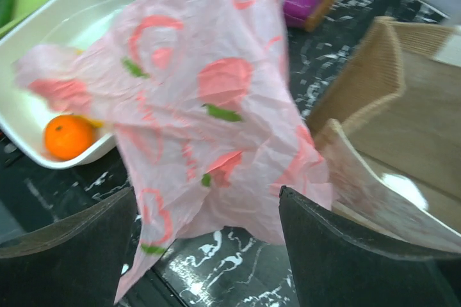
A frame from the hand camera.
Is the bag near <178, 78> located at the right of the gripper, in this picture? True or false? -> False
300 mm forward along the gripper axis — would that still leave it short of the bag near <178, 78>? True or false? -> False
